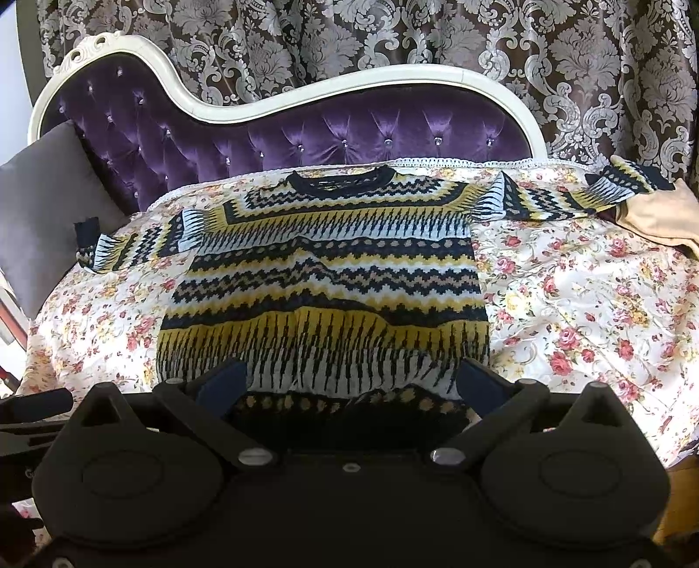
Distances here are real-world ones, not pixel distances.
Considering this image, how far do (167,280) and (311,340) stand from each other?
27.6 centimetres

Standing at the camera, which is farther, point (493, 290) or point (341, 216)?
point (341, 216)

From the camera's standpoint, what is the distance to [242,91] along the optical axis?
631 millimetres

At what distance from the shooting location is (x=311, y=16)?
46.1 cm

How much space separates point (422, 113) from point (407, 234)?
286 mm

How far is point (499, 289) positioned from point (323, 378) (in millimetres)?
193

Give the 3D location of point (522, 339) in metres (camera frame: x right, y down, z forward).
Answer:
(0.150, 0.046, 0.258)

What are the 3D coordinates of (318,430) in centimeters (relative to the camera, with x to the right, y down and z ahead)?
(-2.9, 11.7, 24.7)

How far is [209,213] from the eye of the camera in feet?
1.792

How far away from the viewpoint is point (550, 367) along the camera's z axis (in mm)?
234

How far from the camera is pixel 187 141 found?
25.64 inches

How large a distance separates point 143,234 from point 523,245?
65.2 centimetres

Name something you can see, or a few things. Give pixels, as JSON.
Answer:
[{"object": "tan cushion", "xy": [659, 214]}]

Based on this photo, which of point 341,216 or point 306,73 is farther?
point 306,73

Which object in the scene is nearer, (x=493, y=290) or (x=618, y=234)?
(x=493, y=290)

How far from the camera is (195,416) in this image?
0.068 meters

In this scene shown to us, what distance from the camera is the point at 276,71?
0.564 meters

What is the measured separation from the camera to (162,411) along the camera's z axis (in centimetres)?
7.3
